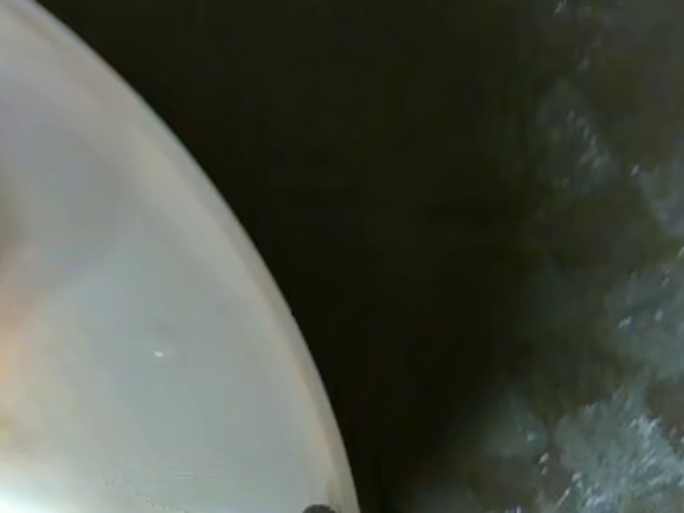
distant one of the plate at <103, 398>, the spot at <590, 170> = the plate at <103, 398>
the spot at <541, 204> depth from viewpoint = 0.091 meters
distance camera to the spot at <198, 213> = 0.101 meters
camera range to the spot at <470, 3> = 0.089 meters
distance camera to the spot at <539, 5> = 0.087 meters
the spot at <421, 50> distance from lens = 0.091 meters
